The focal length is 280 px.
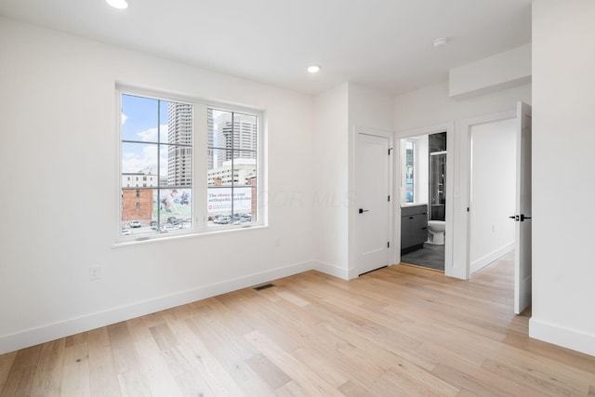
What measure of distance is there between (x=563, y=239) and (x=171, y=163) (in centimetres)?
367

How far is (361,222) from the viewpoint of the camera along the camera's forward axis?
160 inches

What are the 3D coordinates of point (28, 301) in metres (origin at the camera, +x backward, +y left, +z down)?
(-2.33, 2.22, 0.85)

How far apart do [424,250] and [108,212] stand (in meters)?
5.23

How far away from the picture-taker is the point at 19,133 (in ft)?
7.52

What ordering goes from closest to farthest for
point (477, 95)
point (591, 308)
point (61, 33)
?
point (591, 308)
point (61, 33)
point (477, 95)

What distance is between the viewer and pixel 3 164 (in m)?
2.23

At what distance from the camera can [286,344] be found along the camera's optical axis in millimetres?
2293

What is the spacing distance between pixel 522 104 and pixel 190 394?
11.6 feet

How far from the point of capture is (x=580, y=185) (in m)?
2.07

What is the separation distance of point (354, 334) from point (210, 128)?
2755mm

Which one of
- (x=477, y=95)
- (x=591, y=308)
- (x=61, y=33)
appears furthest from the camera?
(x=477, y=95)

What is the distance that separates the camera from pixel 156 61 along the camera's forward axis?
2.96 metres

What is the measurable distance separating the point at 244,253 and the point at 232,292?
0.49 m

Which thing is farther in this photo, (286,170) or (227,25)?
(286,170)

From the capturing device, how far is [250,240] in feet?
12.1

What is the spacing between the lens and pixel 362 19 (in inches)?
94.1

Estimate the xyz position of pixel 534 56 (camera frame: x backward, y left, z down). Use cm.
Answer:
(-225, -188, -113)

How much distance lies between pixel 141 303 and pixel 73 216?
1.05 m

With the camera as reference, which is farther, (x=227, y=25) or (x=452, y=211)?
(x=452, y=211)

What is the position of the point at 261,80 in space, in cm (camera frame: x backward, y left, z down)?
(-368, 47, -154)

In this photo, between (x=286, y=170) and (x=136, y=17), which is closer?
(x=136, y=17)

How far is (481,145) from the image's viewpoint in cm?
418
